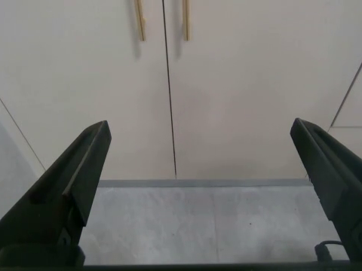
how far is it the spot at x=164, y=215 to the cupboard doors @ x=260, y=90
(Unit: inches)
19.8 in
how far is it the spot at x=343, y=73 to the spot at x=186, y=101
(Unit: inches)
13.5 in
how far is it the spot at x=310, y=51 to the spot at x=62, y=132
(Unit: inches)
24.1 in
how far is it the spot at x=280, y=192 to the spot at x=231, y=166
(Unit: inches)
10.4 in
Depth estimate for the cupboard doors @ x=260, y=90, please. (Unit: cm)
54.7 cm
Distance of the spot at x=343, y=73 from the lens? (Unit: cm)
51.5 cm
